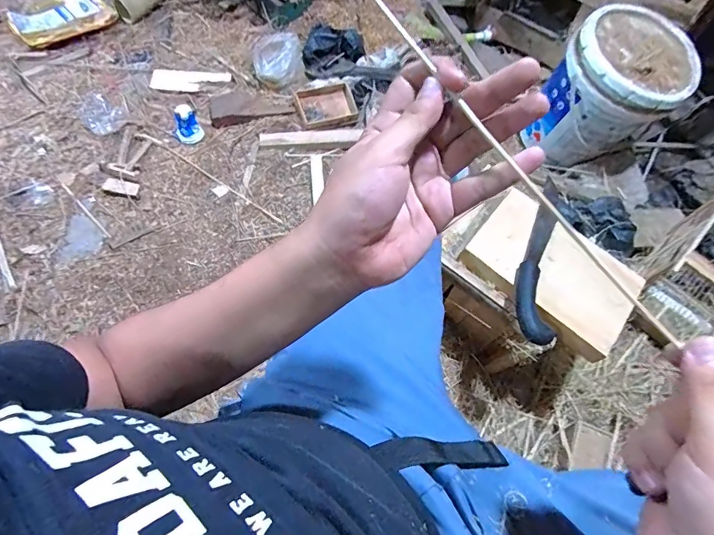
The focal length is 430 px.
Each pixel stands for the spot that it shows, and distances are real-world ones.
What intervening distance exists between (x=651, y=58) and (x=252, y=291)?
1.235m

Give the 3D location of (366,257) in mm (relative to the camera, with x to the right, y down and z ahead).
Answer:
(5, -6, 264)

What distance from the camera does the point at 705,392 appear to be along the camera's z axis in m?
0.227

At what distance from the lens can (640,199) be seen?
1228mm

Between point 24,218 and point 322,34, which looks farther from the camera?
point 322,34

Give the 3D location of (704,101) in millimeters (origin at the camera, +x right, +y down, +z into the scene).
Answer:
(1110, -532, 1410)

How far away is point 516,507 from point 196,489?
1.002 ft

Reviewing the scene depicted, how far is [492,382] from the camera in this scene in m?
0.893

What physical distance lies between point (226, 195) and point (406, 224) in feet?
2.900

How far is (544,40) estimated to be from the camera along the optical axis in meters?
1.399

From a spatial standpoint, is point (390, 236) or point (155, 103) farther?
point (155, 103)

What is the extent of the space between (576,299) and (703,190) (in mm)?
814

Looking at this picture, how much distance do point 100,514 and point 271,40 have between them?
134.5 cm

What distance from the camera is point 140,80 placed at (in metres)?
1.218

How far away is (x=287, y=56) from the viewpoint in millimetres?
1253

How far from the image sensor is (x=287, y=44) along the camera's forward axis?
1247 mm

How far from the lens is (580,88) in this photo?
107.4cm

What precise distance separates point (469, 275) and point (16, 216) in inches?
38.44

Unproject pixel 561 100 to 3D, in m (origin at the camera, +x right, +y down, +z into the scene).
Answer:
(0.539, -0.443, 1.152)

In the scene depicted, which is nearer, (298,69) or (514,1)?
(298,69)

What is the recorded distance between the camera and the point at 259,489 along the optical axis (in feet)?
0.764

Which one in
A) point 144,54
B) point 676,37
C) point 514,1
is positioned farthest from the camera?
point 514,1

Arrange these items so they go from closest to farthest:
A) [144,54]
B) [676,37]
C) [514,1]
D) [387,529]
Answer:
[387,529], [676,37], [144,54], [514,1]
